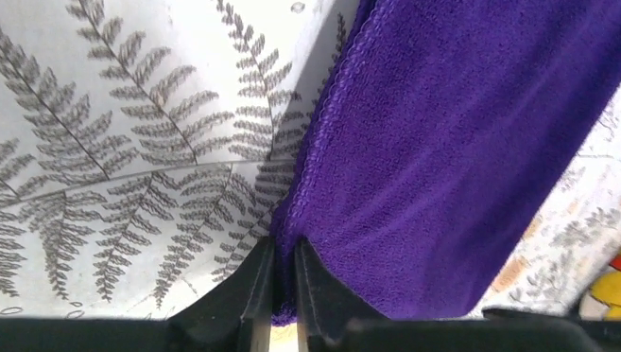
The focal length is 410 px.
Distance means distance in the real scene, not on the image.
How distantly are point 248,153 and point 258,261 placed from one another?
0.114 feet

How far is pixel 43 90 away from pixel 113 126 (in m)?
0.018

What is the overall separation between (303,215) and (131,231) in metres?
0.055

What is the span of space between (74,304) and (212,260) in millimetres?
44

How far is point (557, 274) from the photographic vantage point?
13.18 inches

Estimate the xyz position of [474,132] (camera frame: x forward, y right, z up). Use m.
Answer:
(0.171, 0.067, 0.018)

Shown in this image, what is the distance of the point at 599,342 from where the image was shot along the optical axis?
0.170 m

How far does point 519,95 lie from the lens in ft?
0.579

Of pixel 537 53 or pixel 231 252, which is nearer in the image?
pixel 231 252

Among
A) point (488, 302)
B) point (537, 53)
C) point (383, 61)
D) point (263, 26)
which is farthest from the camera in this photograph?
point (488, 302)

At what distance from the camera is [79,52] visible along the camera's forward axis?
0.092 m

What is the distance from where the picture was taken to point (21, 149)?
0.307 ft

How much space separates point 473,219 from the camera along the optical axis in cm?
20.0

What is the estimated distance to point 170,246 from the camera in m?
0.127

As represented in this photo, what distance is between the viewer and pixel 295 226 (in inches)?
5.39

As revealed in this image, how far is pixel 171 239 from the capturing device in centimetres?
12.6

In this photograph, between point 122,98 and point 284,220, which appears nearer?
point 122,98

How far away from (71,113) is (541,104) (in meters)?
0.188

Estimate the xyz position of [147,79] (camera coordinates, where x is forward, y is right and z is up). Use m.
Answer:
(0.102, -0.041, 0.025)

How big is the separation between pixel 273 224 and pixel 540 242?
8.86 inches

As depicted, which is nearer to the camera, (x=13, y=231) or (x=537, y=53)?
(x=13, y=231)

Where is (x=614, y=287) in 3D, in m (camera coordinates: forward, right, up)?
(0.388, 0.285, -0.105)

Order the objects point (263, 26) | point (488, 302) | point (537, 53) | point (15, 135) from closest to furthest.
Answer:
point (15, 135) < point (263, 26) < point (537, 53) < point (488, 302)
